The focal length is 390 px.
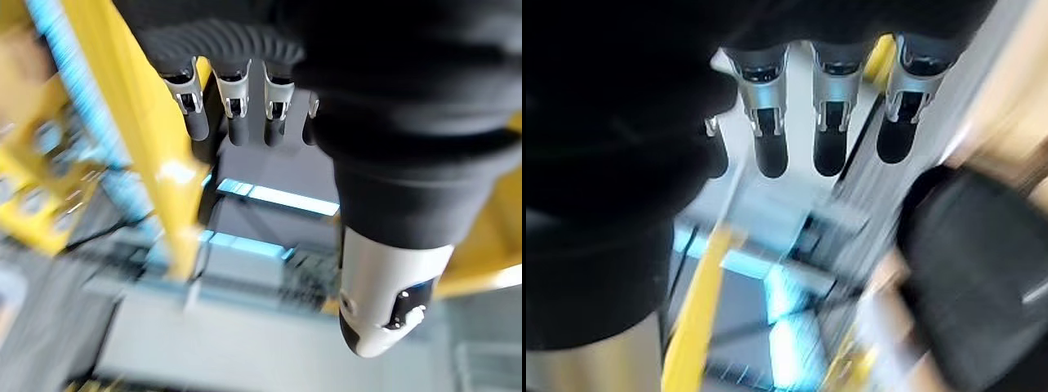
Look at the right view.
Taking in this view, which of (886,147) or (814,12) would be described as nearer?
(814,12)

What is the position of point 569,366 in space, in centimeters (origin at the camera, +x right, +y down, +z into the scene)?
(-4.0, 3.1, 7.1)

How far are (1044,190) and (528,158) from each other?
274 millimetres

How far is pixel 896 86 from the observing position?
0.14m

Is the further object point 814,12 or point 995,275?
point 995,275

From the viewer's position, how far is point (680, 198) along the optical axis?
66mm

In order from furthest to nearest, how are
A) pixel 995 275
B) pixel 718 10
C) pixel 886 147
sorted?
pixel 995 275 → pixel 886 147 → pixel 718 10

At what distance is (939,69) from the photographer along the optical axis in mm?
129

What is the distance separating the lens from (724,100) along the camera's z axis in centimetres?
6.7

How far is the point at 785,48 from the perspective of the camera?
11.4 cm

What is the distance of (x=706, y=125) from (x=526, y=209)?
1.18 inches

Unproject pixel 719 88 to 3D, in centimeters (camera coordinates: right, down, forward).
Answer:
(-1.1, -1.7, 6.5)

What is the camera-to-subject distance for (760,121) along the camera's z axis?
0.449ft

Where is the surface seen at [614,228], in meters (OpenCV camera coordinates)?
(-0.025, 0.005, 0.058)

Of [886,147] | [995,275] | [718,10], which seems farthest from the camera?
[995,275]

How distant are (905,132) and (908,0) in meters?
0.11

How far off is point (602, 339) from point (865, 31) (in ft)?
0.22

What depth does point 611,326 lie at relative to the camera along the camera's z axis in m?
0.07

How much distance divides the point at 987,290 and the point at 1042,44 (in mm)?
225

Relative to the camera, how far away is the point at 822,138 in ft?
0.53

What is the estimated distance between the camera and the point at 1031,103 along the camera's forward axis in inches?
12.11

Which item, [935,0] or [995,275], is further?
[995,275]

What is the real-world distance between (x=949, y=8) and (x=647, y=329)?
76 millimetres
